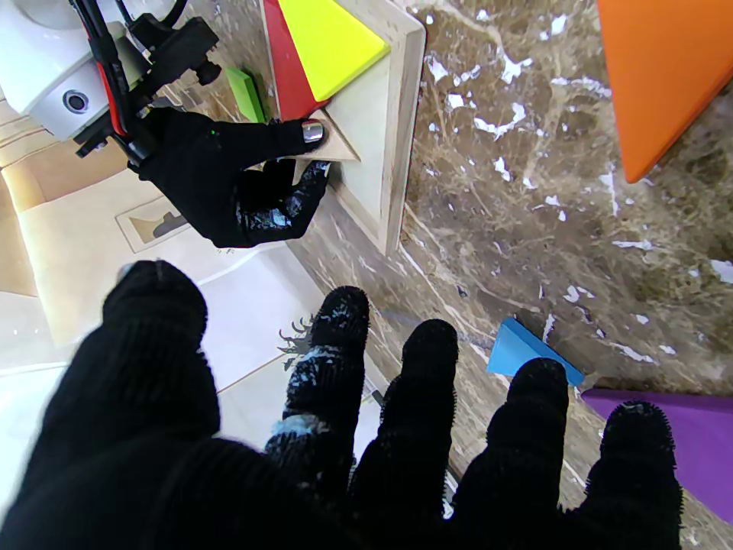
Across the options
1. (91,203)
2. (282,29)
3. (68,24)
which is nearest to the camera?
(68,24)

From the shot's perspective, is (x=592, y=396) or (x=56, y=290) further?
(x=56, y=290)

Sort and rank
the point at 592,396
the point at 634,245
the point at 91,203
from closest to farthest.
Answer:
the point at 634,245
the point at 592,396
the point at 91,203

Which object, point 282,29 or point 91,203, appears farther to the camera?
point 91,203

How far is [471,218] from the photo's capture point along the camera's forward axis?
0.208 m

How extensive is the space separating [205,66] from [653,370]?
29.9 centimetres

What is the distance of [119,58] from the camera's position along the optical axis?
0.233 meters

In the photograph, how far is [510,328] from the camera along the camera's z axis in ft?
0.707

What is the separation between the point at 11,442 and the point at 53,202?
1.240ft

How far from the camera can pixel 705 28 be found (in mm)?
92

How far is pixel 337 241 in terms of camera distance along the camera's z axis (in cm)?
39.3

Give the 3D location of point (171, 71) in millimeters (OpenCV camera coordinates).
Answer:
(-121, -126, 260)

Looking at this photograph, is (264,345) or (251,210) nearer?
(251,210)

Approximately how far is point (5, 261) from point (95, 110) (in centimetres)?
47.9

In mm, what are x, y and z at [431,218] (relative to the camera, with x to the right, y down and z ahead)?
(37, -32, 238)

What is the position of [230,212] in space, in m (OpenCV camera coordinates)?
(-0.096, -0.044, 0.295)

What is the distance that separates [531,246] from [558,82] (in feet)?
0.224

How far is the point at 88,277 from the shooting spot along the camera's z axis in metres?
0.572

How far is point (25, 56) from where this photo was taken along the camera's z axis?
218mm

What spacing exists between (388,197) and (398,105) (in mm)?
63

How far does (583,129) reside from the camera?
13.8cm

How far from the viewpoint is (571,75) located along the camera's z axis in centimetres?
13.3

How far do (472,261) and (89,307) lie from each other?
52.8cm
